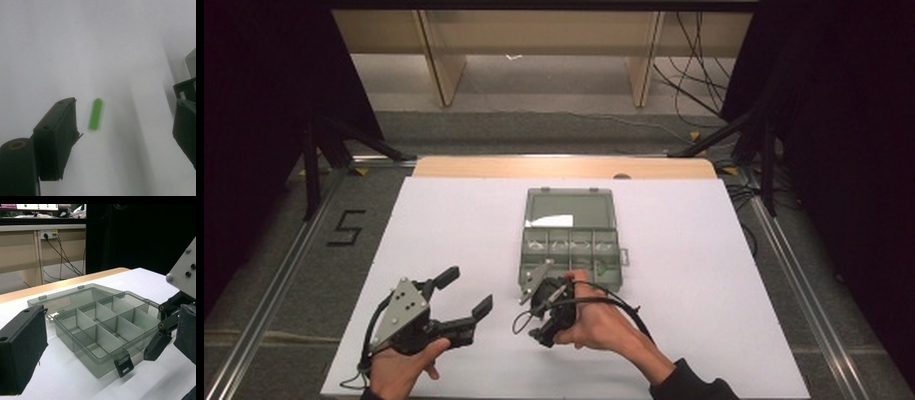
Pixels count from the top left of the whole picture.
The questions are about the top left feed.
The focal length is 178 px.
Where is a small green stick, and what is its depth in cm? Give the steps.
Position in the image: (96, 113)
Endpoints: (93, 130), (98, 98)
Apparent size = sqrt((98 - 93)^2 + (130 - 98)^2) = 32 px
True size ≈ 2.6 cm
Depth = focal length * true size / apparent size = 178 * 2.6 / 32 = 14.5 cm
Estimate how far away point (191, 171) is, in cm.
14.2
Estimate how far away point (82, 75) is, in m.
0.15
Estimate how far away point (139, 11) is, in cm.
16.3
